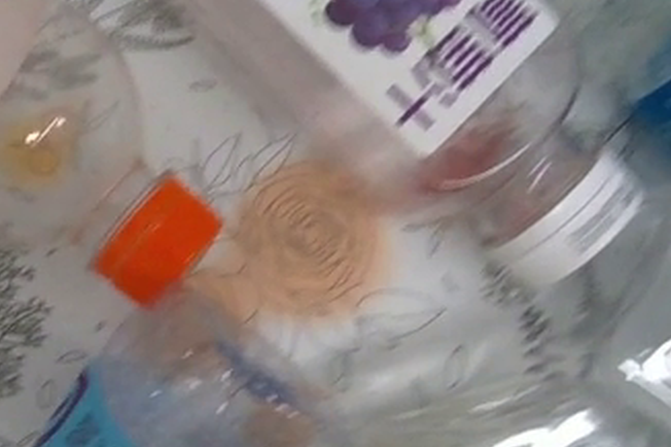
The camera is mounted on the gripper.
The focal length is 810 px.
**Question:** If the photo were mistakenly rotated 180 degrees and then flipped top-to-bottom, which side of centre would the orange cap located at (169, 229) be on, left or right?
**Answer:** Right.

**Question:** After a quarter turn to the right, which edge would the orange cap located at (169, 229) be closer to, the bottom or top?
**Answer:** Top.

